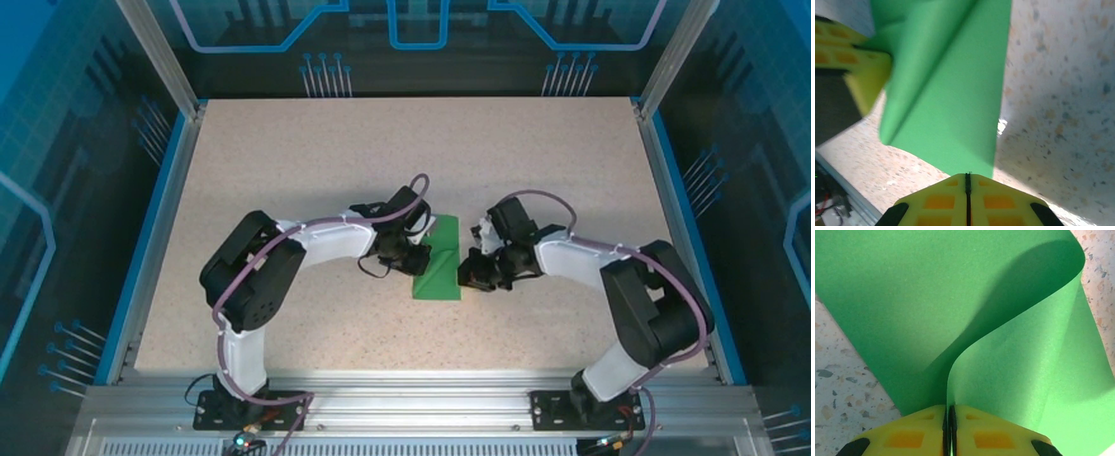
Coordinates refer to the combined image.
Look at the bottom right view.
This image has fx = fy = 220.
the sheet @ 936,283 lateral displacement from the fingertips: left 0.2 inches
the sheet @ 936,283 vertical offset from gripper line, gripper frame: up 2.0 inches
